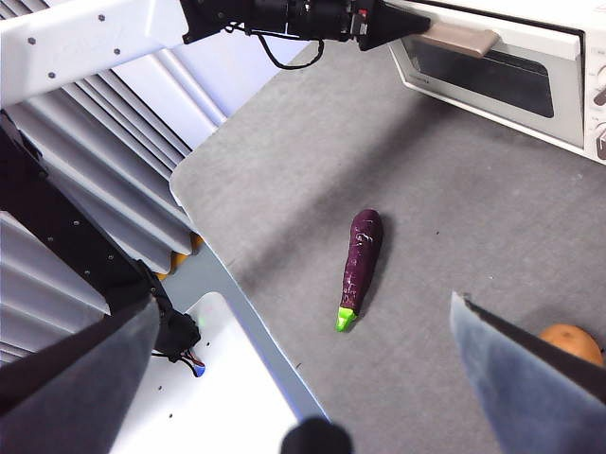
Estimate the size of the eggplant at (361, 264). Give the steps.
True size ≈ 15.0 cm
Edges: (353, 321), (370, 209)
Size in the image = sqrt((370 - 353)^2 + (321 - 209)^2) = 113 px
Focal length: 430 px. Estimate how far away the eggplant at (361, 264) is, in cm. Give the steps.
Distance = focal length * true size / size in the image = 430 * 15.0 / 113 = 57.1 cm
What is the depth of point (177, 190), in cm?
86.1
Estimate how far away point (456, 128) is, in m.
0.632
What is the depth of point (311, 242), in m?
0.641
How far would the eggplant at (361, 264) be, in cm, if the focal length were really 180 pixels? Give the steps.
Distance = focal length * true size / size in the image = 180 * 15.0 / 113 = 23.9 cm
